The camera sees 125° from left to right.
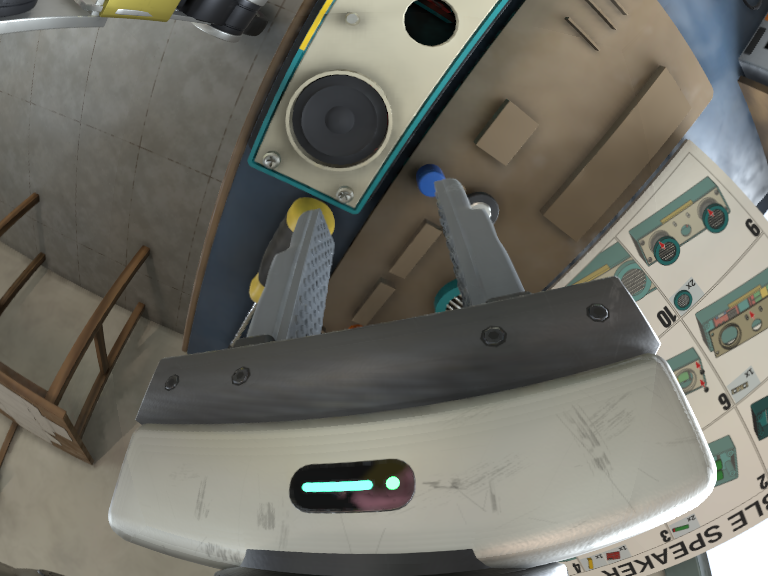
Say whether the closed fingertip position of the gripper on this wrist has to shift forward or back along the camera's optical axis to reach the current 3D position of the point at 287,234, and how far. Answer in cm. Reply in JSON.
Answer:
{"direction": "forward", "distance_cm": 7.2}

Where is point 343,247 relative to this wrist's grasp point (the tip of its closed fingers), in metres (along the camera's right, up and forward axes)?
(-0.030, -0.001, 0.116)

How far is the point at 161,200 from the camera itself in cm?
112.5

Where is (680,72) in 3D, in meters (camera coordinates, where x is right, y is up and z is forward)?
(0.215, 0.156, 0.156)

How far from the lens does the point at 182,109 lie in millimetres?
912

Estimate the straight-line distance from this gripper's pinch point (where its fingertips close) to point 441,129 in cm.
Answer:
9.2

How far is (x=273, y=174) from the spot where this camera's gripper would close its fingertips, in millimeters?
65

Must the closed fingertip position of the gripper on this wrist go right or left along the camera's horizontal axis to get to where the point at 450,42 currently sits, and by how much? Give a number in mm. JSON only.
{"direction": "right", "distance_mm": 30}

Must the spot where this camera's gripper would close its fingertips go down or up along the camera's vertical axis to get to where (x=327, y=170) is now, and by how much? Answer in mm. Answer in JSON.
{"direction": "up", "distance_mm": 27}

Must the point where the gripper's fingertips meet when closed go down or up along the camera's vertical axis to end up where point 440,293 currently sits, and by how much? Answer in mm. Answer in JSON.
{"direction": "down", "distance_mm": 37}

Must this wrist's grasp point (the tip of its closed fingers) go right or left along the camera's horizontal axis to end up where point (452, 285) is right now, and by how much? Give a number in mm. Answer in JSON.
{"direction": "right", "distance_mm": 56}

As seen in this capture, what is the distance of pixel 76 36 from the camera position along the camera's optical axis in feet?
2.134

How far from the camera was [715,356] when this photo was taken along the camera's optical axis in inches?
7.07

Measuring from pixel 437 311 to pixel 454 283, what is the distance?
29 millimetres

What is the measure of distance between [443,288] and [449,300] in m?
0.011

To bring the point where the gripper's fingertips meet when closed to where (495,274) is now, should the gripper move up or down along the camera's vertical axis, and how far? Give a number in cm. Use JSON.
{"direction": "down", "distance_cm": 2.9}

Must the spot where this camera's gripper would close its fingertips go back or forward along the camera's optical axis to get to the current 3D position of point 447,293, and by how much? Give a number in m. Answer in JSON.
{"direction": "forward", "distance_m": 0.129}

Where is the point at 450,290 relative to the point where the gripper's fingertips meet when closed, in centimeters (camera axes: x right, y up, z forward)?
(5.4, -3.4, 12.7)

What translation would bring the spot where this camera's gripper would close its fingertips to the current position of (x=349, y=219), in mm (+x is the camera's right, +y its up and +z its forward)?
(-24, 17, 100)
